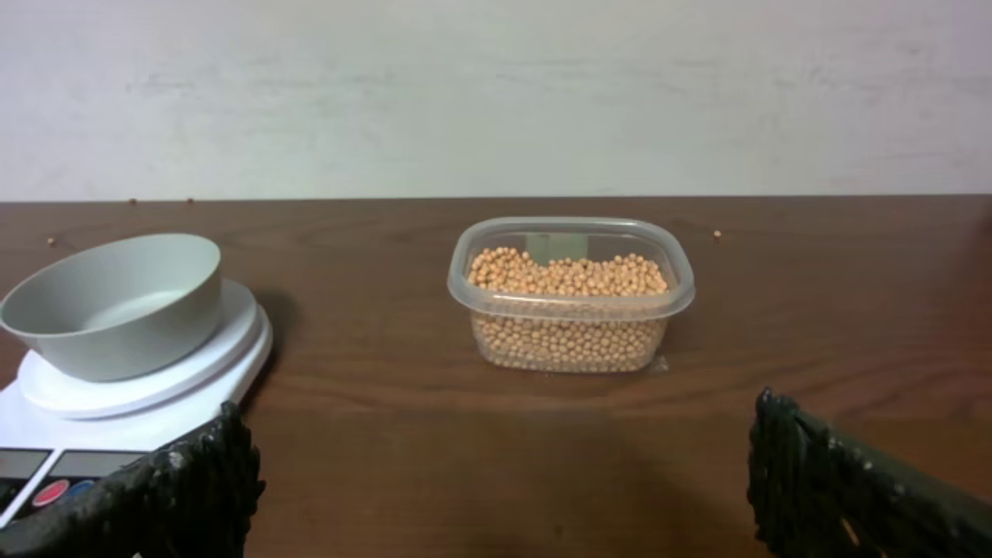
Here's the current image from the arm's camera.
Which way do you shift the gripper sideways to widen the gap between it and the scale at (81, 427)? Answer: right
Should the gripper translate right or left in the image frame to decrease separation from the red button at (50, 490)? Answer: left
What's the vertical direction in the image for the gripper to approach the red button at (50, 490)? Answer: down
